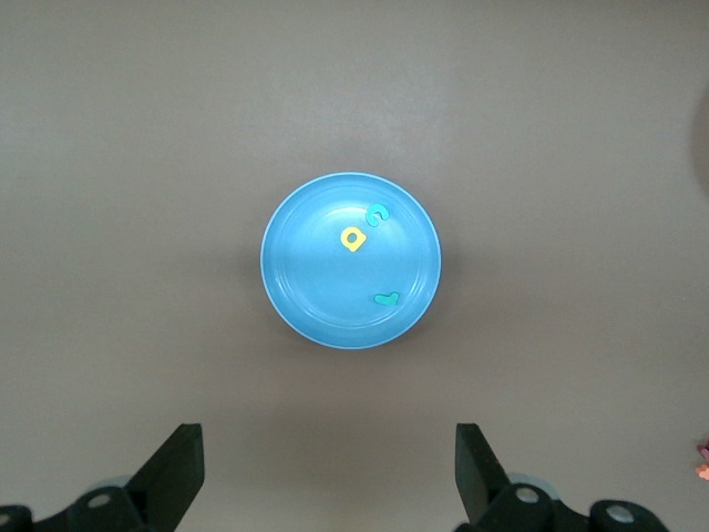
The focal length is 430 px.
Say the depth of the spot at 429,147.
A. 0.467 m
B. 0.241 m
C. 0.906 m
A

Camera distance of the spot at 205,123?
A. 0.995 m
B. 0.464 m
B

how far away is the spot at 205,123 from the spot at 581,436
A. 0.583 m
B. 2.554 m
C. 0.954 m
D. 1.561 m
A

